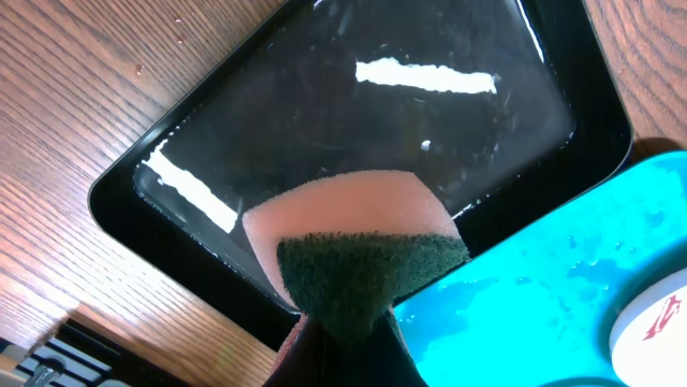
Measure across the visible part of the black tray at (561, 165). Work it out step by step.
Actual size ~ 27.7 cm
Edge pixels: (127, 246), (593, 30)
Size in the image = sqrt((593 - 127)**2 + (246 - 30)**2) = 514 px
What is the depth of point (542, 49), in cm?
20.5
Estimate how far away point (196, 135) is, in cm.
21.5
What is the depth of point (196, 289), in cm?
22.6
